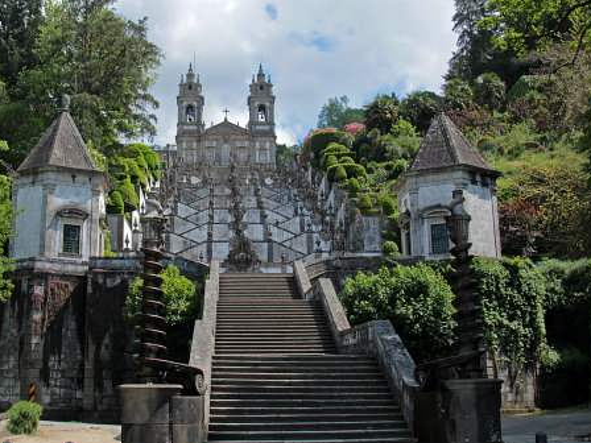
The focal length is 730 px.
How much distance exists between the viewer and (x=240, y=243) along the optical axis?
3326 cm

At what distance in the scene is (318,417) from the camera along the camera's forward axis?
46.0 feet

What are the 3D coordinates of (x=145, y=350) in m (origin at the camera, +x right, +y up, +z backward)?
(-2.61, -2.24, -12.55)

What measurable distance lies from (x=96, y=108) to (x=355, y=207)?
1876cm

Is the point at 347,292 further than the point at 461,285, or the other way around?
the point at 347,292

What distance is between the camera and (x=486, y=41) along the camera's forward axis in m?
67.9

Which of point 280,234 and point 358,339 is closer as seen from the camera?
point 358,339

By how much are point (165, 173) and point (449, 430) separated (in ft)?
189

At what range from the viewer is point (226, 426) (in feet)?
44.1

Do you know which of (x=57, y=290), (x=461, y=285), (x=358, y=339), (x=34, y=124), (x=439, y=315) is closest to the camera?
(x=461, y=285)

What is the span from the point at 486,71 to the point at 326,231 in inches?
1033

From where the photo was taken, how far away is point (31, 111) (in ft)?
115

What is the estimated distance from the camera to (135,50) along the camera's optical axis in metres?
38.9

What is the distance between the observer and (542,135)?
46439 mm

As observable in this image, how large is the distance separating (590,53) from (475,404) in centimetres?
3040

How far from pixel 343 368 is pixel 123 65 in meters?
27.8

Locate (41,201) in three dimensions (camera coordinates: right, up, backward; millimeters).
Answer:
(-9284, 749, -26291)

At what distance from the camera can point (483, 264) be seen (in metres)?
25.2

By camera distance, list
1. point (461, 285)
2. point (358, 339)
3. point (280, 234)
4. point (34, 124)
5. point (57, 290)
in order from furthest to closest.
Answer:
1. point (280, 234)
2. point (34, 124)
3. point (57, 290)
4. point (358, 339)
5. point (461, 285)

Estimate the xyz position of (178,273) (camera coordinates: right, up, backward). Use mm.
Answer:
(-3988, -1779, -24704)

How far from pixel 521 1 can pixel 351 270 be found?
1091 centimetres

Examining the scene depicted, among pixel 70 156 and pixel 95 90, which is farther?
pixel 95 90

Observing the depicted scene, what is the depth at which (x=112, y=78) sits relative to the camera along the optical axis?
38538 mm
